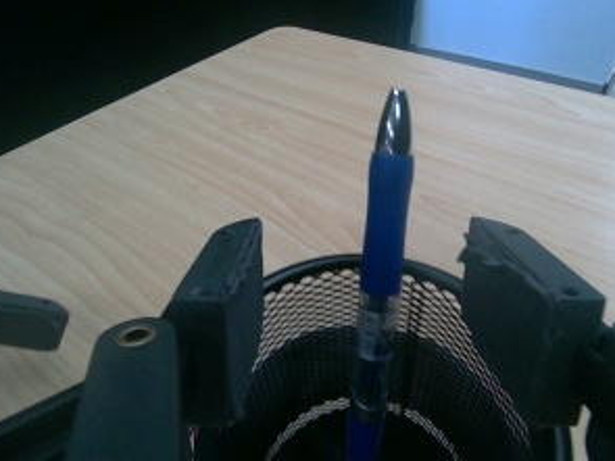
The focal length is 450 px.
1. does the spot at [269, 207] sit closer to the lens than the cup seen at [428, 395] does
no
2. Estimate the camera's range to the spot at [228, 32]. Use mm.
1272 mm
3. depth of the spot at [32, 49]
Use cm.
95.2 cm
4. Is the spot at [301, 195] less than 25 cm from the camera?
no
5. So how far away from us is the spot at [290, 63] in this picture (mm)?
489 mm
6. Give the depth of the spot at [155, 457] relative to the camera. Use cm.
4.7 cm
